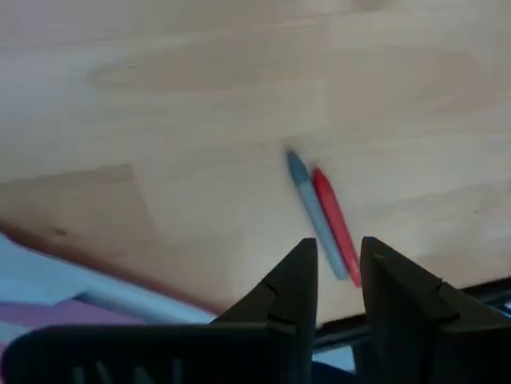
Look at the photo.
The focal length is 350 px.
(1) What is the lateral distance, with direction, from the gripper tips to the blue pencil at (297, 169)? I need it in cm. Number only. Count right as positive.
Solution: -1.3
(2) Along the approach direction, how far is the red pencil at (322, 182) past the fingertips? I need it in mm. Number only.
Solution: 65
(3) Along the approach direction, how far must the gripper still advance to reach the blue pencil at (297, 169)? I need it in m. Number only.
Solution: 0.062
